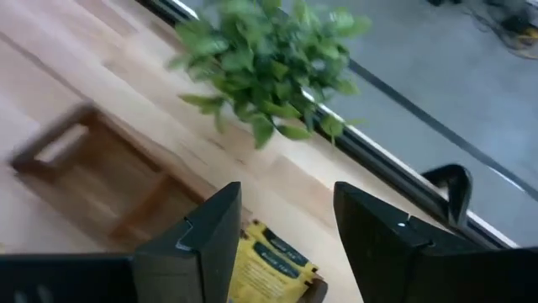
| pre-approach gripper alignment for the yellow packet seen at 258,230 | left 1.8 cm and down 7.8 cm |
| end effector to the yellow packet seen at 258,230 axial | 8.4 cm |
